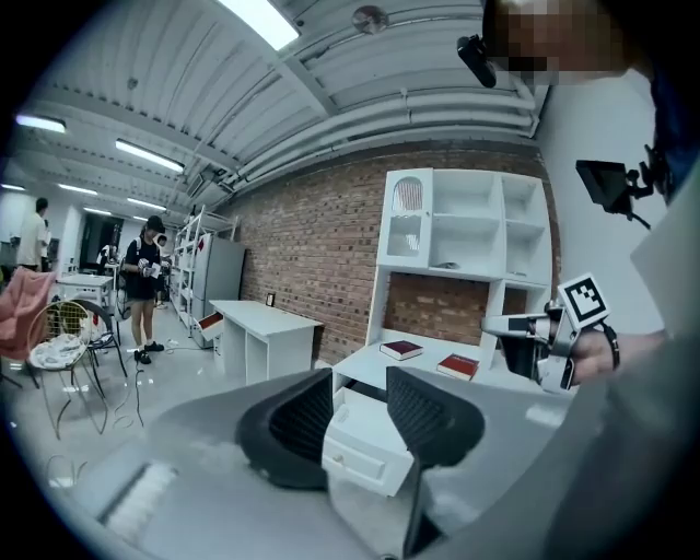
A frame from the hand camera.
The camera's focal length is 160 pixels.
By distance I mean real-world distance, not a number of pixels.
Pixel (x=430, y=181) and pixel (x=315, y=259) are 3.8 feet apart.
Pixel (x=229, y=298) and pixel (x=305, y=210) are 5.2 feet apart.
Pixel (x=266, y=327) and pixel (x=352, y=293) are 2.3 feet apart.
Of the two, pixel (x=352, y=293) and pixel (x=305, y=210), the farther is pixel (x=305, y=210).
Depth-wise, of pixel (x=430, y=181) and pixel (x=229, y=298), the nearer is pixel (x=430, y=181).
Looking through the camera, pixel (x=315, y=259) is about 5.1 feet away.
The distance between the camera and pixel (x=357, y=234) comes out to 4.6 feet.
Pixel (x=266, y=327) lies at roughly 3.5 feet from the camera.
